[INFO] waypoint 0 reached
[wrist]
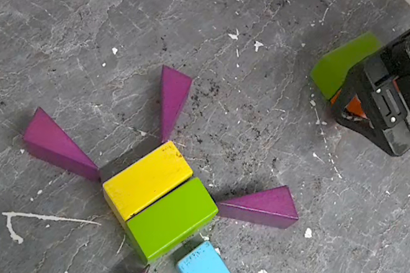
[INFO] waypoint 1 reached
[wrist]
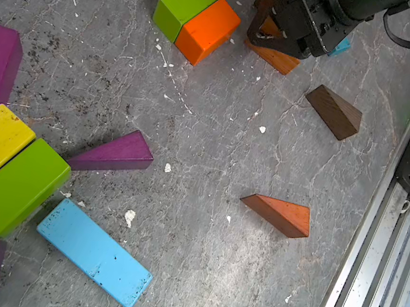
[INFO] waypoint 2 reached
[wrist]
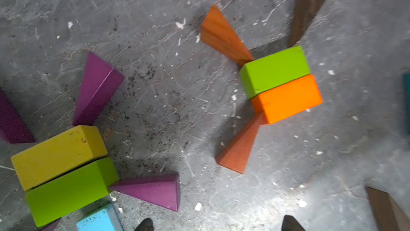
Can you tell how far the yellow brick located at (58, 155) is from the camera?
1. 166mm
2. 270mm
1
